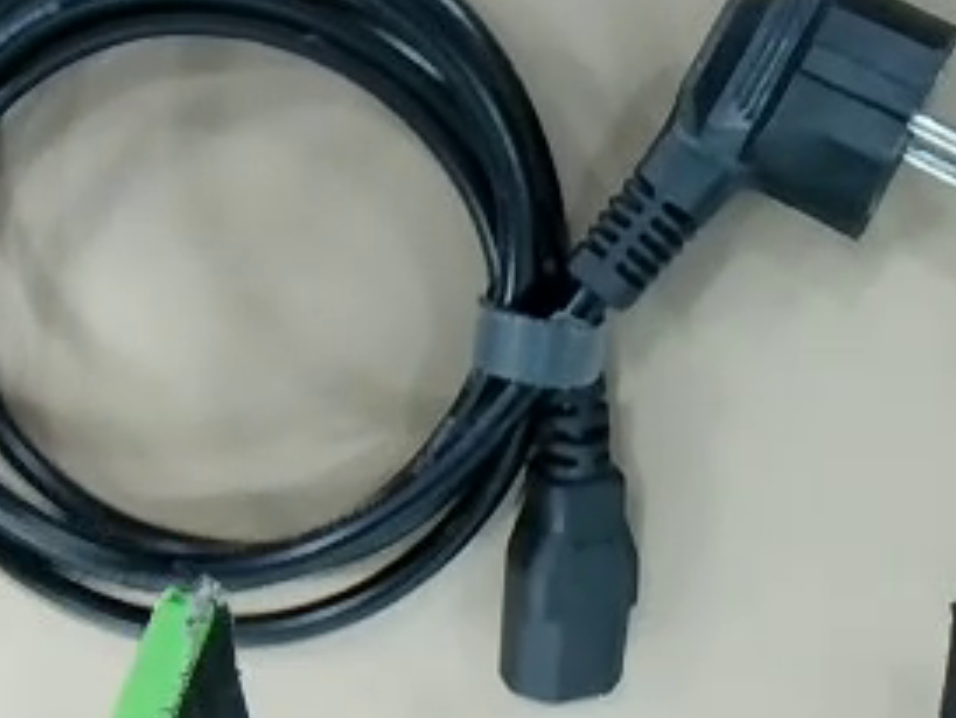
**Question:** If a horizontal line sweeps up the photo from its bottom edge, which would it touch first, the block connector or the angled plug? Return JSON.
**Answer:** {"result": "the block connector"}

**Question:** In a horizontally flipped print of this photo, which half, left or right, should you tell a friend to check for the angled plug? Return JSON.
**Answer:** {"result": "left"}

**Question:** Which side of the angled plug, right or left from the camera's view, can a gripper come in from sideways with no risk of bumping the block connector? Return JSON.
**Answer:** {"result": "right"}

